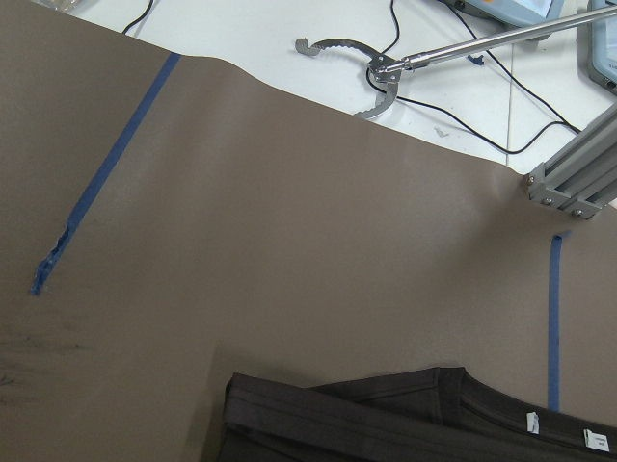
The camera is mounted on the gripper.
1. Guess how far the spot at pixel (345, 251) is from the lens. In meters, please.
About 0.376 m.
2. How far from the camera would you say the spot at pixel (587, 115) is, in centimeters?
It's roughly 68.3 cm from the lens.
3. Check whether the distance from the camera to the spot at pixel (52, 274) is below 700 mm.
Yes.
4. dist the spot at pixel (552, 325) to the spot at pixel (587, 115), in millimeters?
It comes to 452 mm.
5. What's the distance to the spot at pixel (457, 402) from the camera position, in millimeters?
The camera is 336 mm from the spot at pixel (457, 402).
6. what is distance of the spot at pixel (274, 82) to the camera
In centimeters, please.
Somewhere near 58.1 cm.
